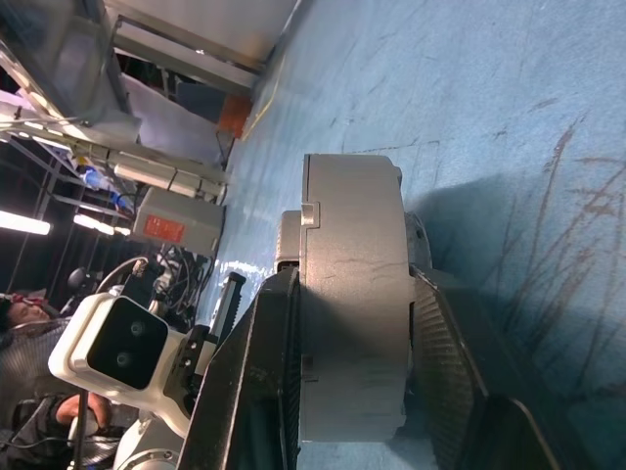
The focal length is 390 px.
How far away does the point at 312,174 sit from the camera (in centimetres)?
10.5

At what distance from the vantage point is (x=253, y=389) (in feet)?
0.203

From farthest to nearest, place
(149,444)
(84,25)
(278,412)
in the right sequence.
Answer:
(84,25)
(149,444)
(278,412)

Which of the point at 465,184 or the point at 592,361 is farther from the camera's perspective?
the point at 465,184

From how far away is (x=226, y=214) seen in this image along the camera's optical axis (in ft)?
2.862

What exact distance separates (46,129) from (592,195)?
1.062 m

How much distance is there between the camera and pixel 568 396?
0.081 meters

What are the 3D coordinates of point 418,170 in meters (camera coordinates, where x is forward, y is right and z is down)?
(0.165, 0.047, -0.028)

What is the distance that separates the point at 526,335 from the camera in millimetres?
94

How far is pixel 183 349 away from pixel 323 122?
0.710 ft

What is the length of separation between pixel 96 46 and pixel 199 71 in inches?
9.60

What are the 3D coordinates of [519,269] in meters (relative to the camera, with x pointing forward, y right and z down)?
(0.101, 0.056, 0.009)

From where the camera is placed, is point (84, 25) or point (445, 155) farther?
point (84, 25)

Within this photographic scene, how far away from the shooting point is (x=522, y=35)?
128 mm

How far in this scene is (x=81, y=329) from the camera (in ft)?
0.652

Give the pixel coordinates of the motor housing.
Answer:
[352, 294]

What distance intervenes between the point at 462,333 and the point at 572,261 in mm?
43

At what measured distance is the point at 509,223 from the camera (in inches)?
4.30
